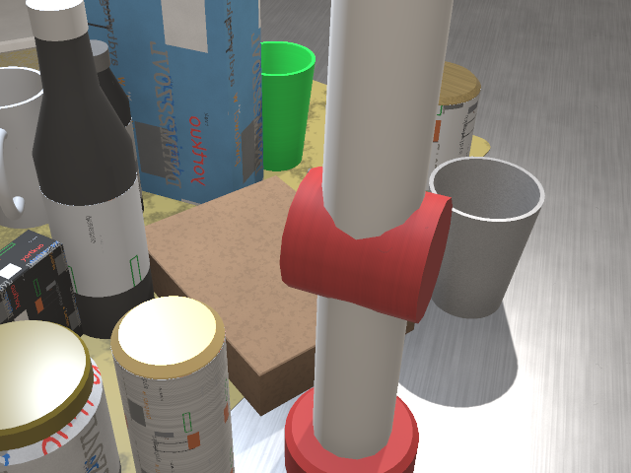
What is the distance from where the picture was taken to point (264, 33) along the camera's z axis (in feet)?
3.114

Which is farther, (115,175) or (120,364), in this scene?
(115,175)

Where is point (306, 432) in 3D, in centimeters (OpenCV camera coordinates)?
(-0.5, 11.1, 43.5)

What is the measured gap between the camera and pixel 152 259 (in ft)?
1.795

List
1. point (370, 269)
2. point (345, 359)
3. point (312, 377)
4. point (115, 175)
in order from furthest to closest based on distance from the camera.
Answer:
point (312, 377)
point (115, 175)
point (345, 359)
point (370, 269)

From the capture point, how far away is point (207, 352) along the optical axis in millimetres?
348

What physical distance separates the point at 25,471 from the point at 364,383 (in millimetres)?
168

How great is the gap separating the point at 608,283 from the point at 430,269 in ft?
1.024

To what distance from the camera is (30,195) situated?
0.612 metres

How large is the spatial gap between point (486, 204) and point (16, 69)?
1.264ft

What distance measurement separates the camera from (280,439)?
473mm

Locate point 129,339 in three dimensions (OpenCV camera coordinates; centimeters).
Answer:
(-8.5, 4.7, 35.1)

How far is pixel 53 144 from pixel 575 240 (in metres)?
0.419

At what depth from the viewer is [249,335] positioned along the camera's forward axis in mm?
486

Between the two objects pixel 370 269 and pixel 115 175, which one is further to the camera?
pixel 115 175

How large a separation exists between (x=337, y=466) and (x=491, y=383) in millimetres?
145

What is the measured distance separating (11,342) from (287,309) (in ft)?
0.582

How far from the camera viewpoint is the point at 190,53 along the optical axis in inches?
22.43

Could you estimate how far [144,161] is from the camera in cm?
65.2

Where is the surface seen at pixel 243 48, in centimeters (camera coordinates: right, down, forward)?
(-5.5, -14.3, 58.3)

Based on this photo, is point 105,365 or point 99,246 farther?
point 105,365

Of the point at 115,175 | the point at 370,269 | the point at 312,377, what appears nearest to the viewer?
the point at 370,269

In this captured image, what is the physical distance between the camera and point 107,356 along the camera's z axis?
52.2 centimetres
